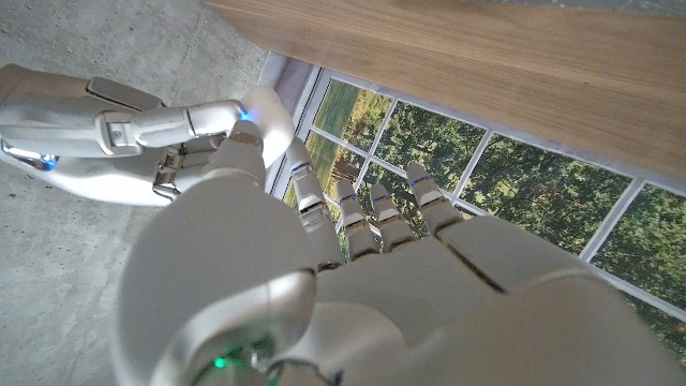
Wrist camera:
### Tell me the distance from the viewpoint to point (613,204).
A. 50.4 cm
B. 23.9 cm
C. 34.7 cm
C.

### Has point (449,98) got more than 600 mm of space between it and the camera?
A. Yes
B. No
B.

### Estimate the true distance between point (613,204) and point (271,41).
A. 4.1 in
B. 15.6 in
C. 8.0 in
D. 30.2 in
D.

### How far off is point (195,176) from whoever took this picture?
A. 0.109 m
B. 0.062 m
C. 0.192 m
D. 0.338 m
C.

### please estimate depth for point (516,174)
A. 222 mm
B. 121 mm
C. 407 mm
C.

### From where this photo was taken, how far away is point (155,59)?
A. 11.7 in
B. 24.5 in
B.

